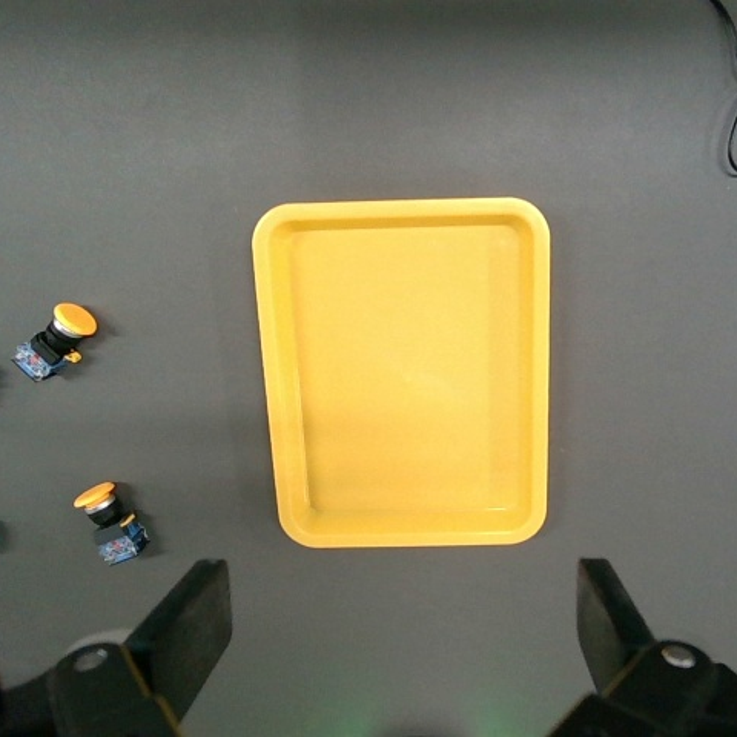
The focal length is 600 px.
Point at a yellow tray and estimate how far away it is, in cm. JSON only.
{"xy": [396, 369], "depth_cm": 58.1}
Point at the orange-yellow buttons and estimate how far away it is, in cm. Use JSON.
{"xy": [56, 341], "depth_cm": 56.4}
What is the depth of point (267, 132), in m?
0.54
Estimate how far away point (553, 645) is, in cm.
64.8
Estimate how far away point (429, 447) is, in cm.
59.8
